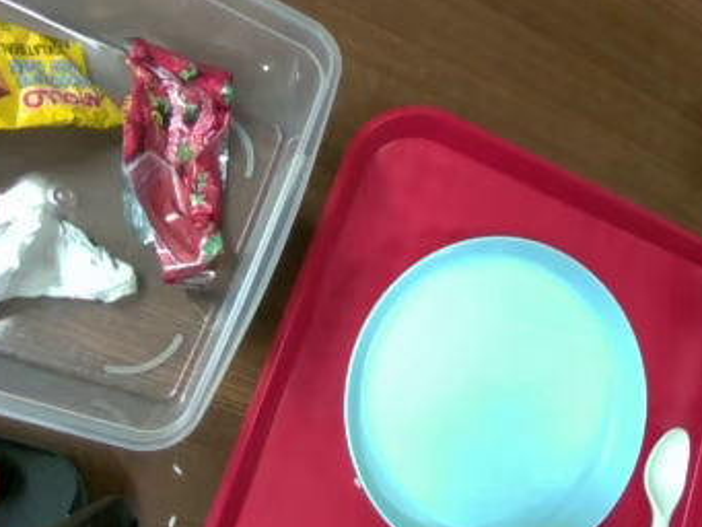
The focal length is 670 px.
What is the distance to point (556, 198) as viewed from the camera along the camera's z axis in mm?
410

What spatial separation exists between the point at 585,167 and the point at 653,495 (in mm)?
214

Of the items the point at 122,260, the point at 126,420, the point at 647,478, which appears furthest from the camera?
the point at 647,478

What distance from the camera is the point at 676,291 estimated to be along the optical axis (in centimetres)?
42.0

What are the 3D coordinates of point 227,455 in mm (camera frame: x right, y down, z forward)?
(-61, 98, 352)

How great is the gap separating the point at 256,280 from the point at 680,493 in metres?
0.30

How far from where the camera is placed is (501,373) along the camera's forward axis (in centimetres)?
38.3

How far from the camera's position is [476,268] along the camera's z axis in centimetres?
38.6

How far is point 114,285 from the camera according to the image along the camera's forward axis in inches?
13.50

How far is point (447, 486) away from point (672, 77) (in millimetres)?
322

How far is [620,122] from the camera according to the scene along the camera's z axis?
434 mm

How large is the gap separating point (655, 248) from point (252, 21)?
287 mm

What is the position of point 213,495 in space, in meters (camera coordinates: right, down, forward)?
(-0.068, 0.117, 0.348)

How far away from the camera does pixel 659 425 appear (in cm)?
40.2

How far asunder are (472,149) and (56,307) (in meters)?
0.24

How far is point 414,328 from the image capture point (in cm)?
37.6

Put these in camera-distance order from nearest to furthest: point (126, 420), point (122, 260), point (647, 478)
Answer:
point (126, 420), point (122, 260), point (647, 478)

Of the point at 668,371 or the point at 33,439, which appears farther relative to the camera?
the point at 668,371

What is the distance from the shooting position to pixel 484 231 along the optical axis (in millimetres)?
398

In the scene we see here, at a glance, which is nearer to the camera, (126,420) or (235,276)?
(126,420)

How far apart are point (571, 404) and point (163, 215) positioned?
251 mm

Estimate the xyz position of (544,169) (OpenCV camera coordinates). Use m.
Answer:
(0.119, -0.058, 0.399)

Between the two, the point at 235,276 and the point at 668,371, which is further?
the point at 668,371
